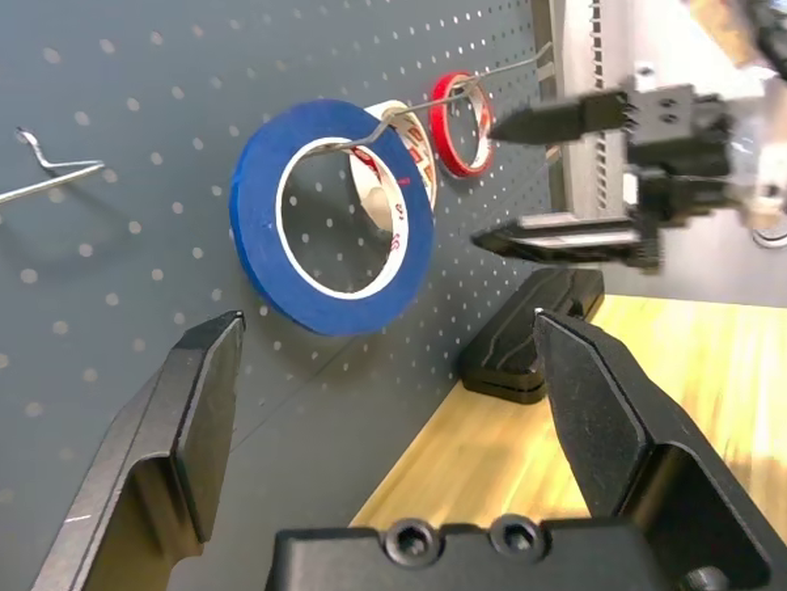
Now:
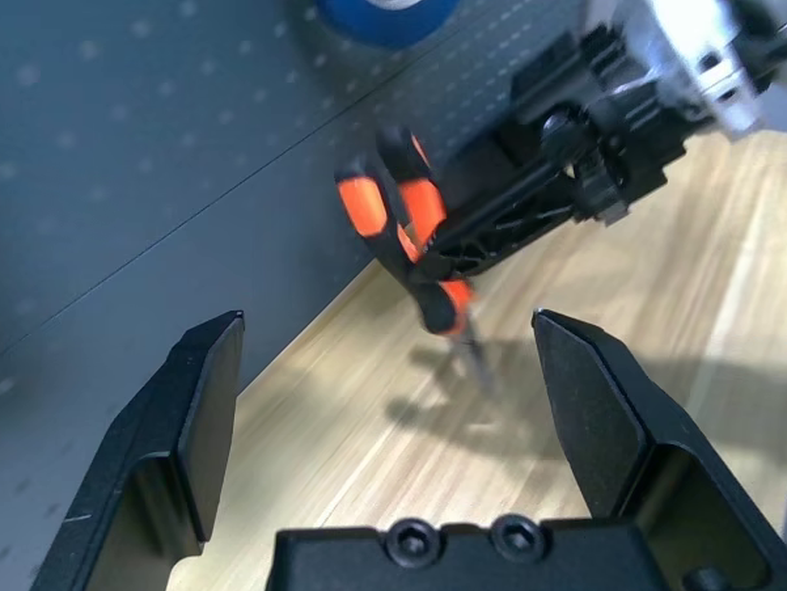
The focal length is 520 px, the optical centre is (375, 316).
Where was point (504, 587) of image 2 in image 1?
on the gripper
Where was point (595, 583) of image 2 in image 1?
on the gripper
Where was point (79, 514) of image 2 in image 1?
on the gripper
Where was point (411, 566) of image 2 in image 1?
on the gripper
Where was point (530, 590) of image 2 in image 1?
on the gripper
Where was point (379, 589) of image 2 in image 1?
on the gripper
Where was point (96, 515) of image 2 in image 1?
on the gripper
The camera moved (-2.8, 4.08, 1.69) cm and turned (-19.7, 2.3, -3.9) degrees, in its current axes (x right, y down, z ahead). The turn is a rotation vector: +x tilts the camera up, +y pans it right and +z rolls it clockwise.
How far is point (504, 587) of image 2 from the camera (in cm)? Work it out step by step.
In image 1: it moves with the camera, so can't triangulate
Estimated depth ≈ 5.5 cm
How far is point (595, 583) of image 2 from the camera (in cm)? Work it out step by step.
In image 1: it moves with the camera, so can't triangulate
Estimated depth ≈ 5.6 cm
